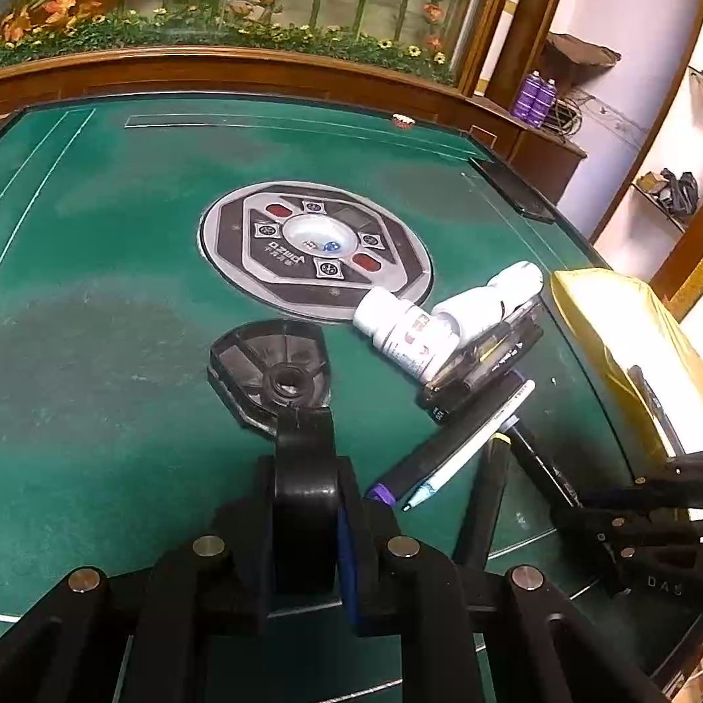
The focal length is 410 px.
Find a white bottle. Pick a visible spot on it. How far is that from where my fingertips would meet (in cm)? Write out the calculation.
Where the fingertips would meet: at (298, 465), depth ≈ 13.1 cm
White bottle: at (418, 341), depth ≈ 22.2 cm
Ahead = object depth − fingertip depth = 22.2 − 13.1 = 9.1 cm
Right of the fingertips ≈ 6.7 cm
Down from the fingertips ≈ -4.5 cm
Distance = √(ahead² + right² + down²) = √(9.1² + 6.7² + (-4.5)²) = 12.2 cm
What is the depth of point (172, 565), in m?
0.067
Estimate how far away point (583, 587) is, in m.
0.168
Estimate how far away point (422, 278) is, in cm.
31.3
